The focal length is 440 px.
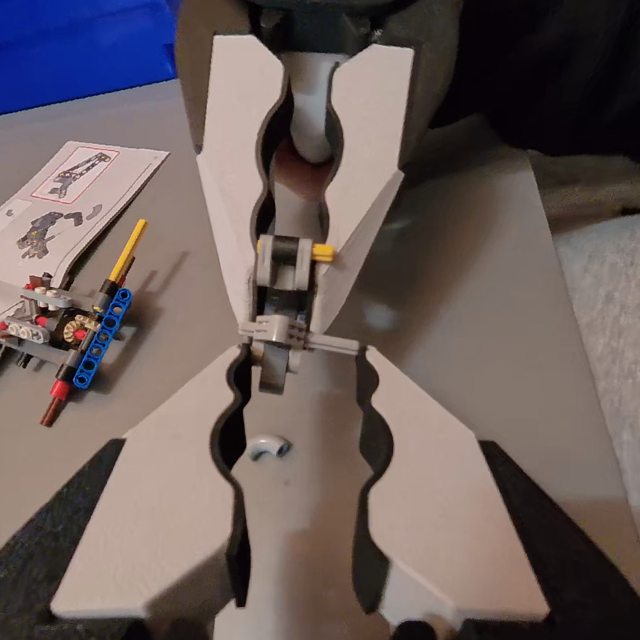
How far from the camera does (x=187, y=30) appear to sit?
166mm

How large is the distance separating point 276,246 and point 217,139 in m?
0.045

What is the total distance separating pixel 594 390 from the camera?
17.8 cm

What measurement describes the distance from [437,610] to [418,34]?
170mm

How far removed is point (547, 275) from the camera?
215 millimetres

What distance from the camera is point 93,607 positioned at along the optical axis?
0.180 ft

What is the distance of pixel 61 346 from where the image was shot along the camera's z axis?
0.234 m

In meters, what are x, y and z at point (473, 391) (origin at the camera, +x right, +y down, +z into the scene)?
(0.065, 0.032, 0.186)

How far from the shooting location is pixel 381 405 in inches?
4.12

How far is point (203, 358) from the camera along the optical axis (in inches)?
8.77

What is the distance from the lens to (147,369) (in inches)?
8.85

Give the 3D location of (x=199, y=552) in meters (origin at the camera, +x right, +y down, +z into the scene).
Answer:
(-0.019, 0.037, 0.064)

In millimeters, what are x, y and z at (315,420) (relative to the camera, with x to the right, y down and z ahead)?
(-3, 46, 191)

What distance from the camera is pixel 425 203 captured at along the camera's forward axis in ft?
0.845
